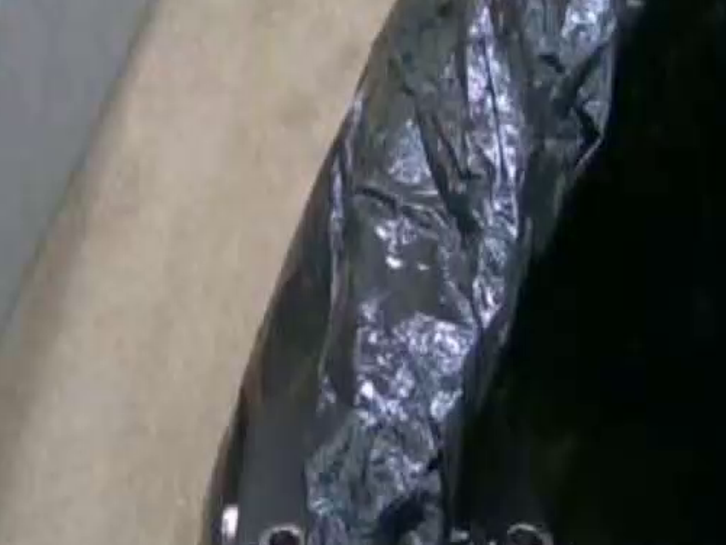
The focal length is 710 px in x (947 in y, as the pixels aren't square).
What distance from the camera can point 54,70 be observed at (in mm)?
629

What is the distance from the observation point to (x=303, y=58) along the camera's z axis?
76.4 centimetres

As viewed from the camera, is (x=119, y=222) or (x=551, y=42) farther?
(x=119, y=222)

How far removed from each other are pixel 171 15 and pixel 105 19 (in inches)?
4.49

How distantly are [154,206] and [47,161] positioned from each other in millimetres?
100

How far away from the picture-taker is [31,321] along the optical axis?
0.61 metres

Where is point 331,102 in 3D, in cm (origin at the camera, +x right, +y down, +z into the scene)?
(-3.3, -12.6, 72.7)

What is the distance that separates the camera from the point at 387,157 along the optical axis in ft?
0.38

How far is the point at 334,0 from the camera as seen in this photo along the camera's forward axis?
812 millimetres

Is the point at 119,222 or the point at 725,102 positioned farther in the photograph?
the point at 119,222

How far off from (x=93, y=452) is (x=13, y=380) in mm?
98

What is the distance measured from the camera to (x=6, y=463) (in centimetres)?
53.9

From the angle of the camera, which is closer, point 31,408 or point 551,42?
point 551,42

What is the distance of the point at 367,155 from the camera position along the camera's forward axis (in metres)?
0.12

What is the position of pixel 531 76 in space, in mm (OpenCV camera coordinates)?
(27, -24, 122)

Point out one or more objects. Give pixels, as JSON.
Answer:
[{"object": "crinkly black bag", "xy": [413, 325]}]

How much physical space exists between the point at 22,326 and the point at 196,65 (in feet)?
0.94

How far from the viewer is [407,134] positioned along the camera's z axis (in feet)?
0.39
